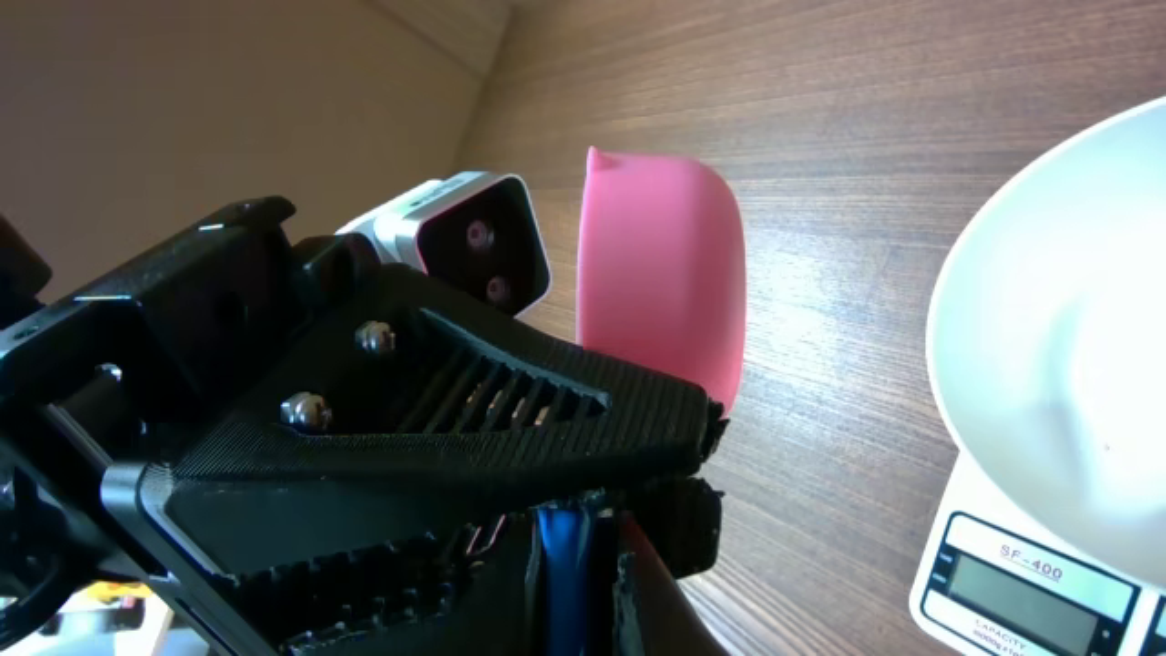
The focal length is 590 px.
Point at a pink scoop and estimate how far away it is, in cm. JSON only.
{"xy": [662, 235], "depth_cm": 10.5}
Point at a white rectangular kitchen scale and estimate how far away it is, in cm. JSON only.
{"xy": [1013, 598], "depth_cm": 26.0}
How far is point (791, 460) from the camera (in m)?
0.37
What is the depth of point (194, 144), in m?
0.66
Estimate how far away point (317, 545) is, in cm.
8.8
